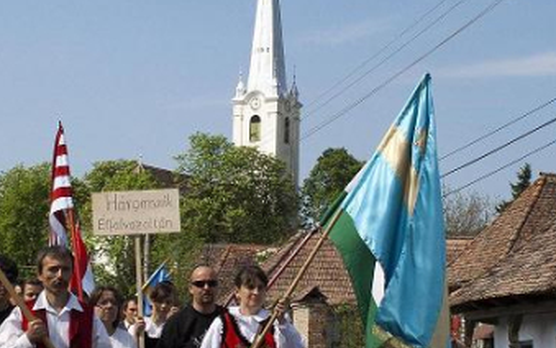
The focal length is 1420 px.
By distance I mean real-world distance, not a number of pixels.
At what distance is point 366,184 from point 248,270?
1503mm

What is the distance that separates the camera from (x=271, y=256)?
201 feet

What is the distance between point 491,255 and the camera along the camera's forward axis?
37.0 metres

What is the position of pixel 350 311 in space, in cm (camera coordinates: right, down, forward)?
(212, 401, 4161)

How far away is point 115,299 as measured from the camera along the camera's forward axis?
10.5 m

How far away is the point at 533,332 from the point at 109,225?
10476 mm

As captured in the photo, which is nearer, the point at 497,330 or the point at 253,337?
the point at 253,337

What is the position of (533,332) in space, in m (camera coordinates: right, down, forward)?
(4.73, 2.92, 26.22)

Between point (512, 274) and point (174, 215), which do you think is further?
point (512, 274)

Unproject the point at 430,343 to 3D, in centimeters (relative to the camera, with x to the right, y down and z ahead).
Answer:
(101, 112, 936)

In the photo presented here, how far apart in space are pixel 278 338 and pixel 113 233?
10576mm

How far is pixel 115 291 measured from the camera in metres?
10.6

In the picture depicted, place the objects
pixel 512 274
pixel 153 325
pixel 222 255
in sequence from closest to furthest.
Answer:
pixel 153 325, pixel 512 274, pixel 222 255

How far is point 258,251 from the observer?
223 feet

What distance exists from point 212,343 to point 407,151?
82.4 inches

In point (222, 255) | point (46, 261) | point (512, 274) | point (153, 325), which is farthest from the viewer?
point (222, 255)

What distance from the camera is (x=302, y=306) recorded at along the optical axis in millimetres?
42520

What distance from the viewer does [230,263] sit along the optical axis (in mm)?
68938

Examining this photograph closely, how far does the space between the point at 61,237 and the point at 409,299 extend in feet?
22.4

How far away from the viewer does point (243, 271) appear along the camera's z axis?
28.2 ft

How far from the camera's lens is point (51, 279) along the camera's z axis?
26.6ft

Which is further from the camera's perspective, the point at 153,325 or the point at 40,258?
the point at 153,325

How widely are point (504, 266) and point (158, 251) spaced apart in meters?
37.4
